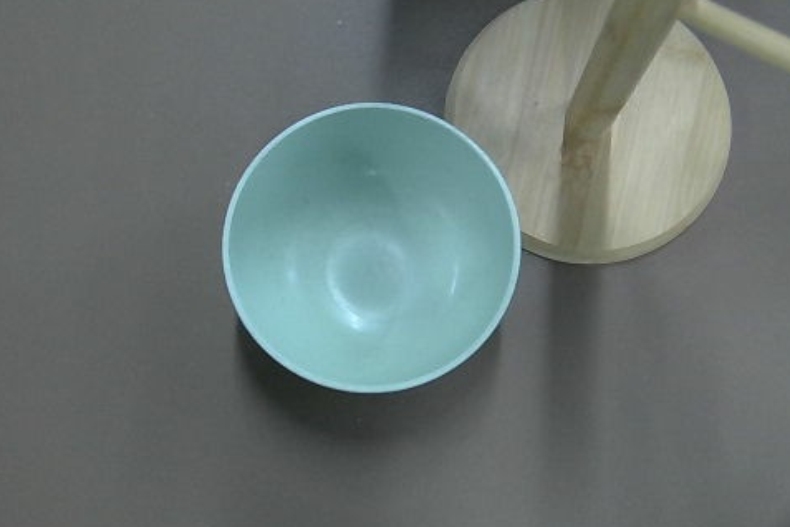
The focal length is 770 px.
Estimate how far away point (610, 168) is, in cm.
39.2
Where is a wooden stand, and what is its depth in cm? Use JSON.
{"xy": [593, 98], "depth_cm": 34.7}
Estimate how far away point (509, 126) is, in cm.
39.8
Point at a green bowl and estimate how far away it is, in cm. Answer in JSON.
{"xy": [370, 247], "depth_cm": 39.1}
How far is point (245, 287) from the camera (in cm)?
34.8
